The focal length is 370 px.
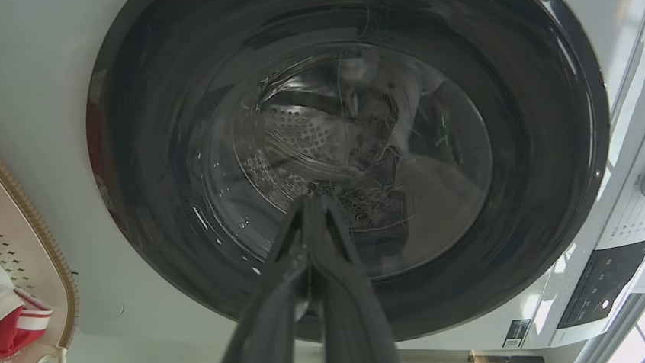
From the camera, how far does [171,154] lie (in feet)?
1.182

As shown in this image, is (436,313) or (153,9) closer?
(153,9)

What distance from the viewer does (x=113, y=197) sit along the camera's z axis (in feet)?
1.222

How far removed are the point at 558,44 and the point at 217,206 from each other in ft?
1.143

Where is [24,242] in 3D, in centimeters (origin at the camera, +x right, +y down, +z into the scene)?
(-32.8, 6.7, 38.5)

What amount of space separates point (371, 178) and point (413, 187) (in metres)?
0.048

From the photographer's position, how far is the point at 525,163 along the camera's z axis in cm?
33.7

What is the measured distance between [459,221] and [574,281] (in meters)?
0.197

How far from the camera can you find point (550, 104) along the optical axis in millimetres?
302

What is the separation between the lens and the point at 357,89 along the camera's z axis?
363 millimetres

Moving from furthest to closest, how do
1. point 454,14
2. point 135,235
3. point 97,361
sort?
point 97,361 → point 135,235 → point 454,14

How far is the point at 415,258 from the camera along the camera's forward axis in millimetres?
450

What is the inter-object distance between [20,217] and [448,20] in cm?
45.2

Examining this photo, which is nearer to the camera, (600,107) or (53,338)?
(600,107)

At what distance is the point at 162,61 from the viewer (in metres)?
0.309

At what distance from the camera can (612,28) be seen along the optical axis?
303 millimetres

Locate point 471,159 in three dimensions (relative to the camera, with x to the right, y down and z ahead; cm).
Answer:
(14.6, -2.2, 36.7)

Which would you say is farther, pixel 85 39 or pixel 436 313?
pixel 436 313

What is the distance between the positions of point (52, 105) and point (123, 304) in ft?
1.026

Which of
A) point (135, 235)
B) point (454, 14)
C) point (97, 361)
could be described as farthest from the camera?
point (97, 361)

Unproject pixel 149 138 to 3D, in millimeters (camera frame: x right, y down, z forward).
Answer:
(-164, -41, 345)

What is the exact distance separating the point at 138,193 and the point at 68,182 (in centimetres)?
10.7

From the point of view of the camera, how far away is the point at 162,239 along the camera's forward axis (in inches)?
16.13
